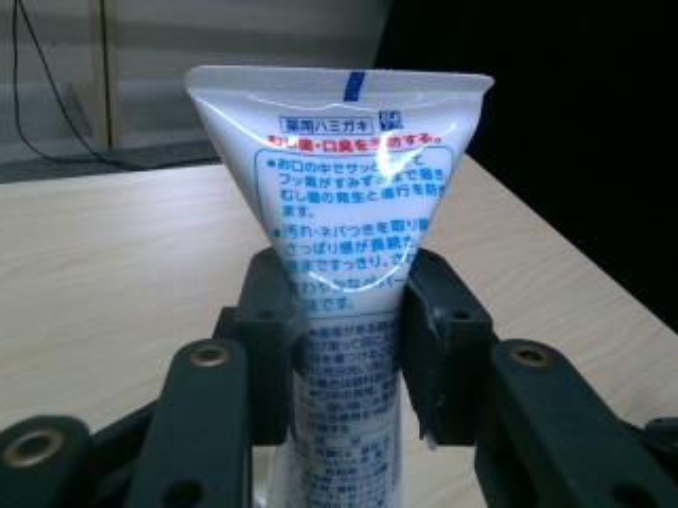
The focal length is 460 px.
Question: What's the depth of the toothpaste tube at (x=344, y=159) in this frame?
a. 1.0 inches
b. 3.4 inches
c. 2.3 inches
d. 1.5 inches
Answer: b

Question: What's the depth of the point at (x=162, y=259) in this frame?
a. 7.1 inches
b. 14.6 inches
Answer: b

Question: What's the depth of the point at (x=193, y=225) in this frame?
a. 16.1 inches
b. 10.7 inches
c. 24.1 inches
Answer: a

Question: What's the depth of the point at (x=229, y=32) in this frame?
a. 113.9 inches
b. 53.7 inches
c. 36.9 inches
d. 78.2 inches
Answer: b

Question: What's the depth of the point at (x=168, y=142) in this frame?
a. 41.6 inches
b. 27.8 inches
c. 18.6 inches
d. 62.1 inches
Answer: d

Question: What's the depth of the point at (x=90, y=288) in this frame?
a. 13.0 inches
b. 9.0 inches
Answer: a

